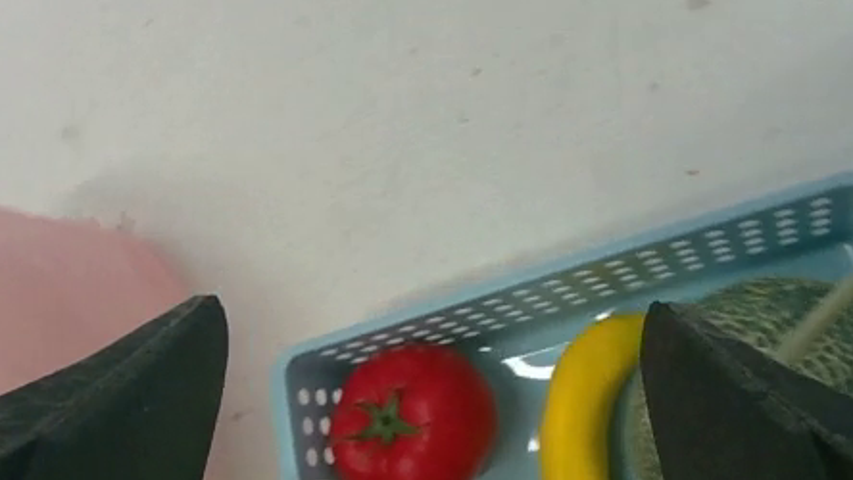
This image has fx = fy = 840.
Operator: Would taping a card over the left half of the image leave the blue basket near 817,229 mostly uncovered?
Robot: Yes
Operator: If the tomato near 415,413 is tapped gently on its right side as the camera sees it, so it shifts a bit, are the yellow plastic banana and the tomato near 415,413 further apart or closer together afterwards?
Robot: Further apart
Operator: If the gripper needs to retreat from the yellow plastic banana, does it go left or right from the camera's viewpoint?
Robot: Left
